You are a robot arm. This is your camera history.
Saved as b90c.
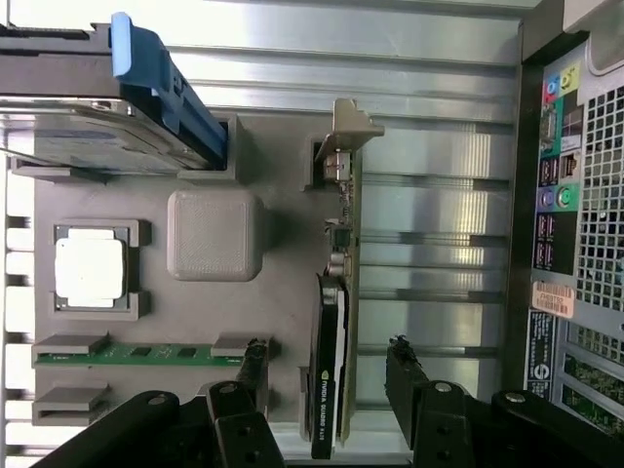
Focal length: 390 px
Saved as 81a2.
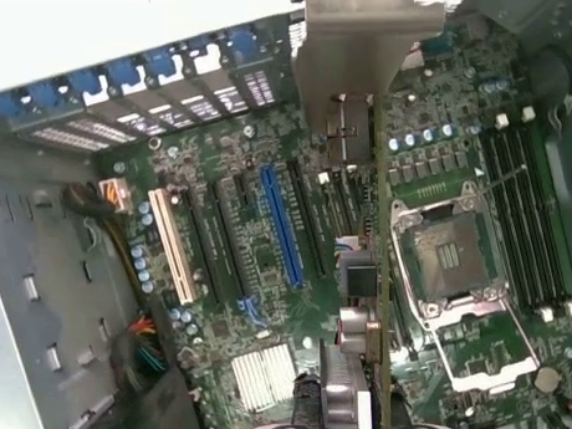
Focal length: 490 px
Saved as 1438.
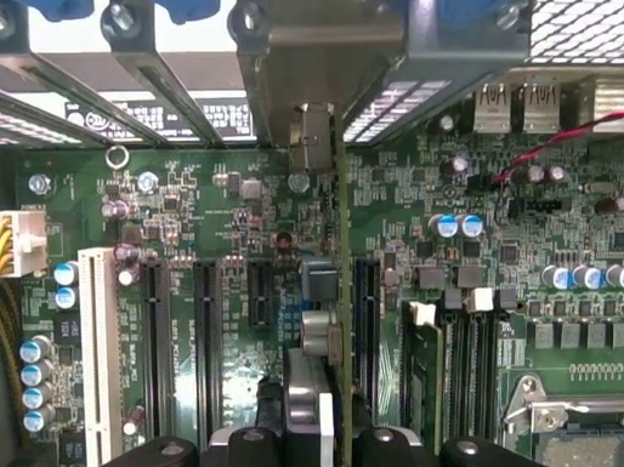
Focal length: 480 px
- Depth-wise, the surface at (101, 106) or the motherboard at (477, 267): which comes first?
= surface at (101, 106)
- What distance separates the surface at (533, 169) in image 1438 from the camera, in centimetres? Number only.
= 18.1
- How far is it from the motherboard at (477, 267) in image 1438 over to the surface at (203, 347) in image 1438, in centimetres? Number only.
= 11.2
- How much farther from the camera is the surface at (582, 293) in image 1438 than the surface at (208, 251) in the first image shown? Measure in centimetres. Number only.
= 7.8
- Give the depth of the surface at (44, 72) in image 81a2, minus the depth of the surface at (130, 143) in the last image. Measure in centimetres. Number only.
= 5.0
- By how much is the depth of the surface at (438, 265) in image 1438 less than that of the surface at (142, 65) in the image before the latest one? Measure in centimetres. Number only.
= 7.0
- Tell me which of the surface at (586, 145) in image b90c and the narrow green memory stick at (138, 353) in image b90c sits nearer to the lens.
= surface at (586, 145) in image b90c
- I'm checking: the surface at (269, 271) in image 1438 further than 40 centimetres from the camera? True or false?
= false
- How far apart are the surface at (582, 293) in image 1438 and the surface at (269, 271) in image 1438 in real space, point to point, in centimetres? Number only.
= 12.6
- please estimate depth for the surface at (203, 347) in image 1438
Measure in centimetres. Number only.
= 18.4
